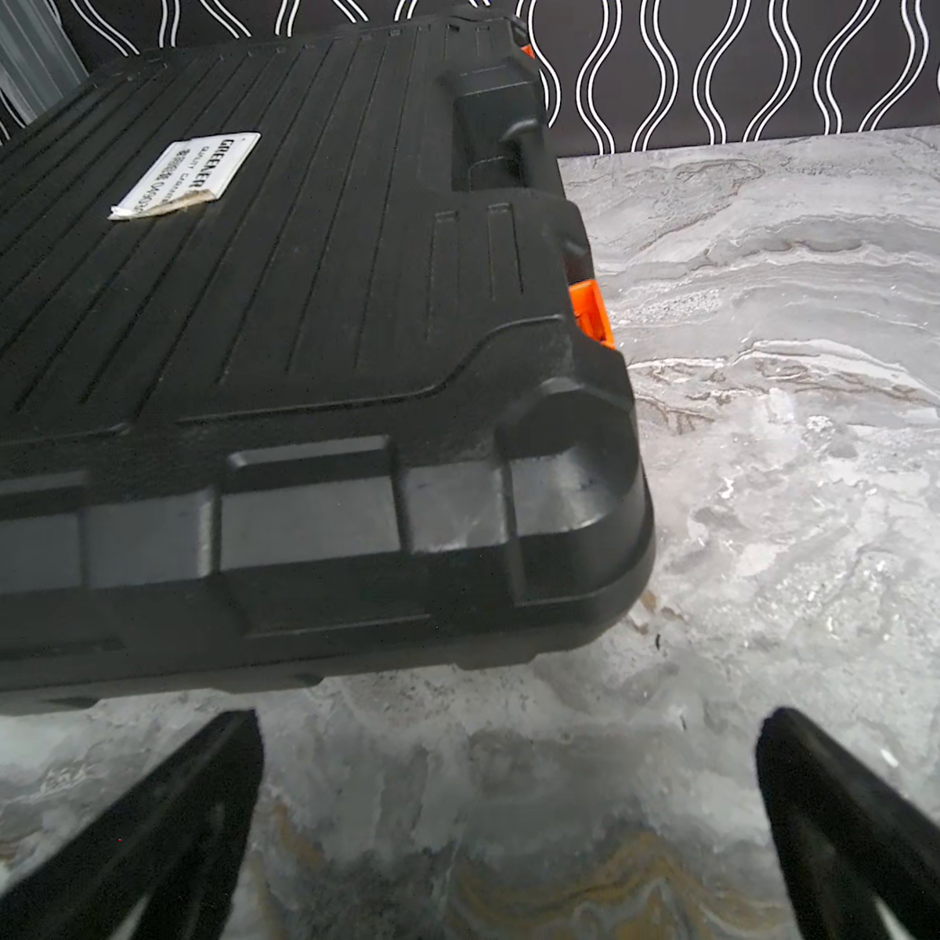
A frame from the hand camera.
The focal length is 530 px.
In which direction and by how much should the end effector translate sideways to align with the black tool case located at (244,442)?
About 2.3 in to the left, I think.
What vertical jog, in the gripper's own frame, puts the fingertips in line with the black tool case?
It's 1.5 in up.
How far is the black tool case in front of your fingers, counting only the direction they point?
That'd be 1.6 in.
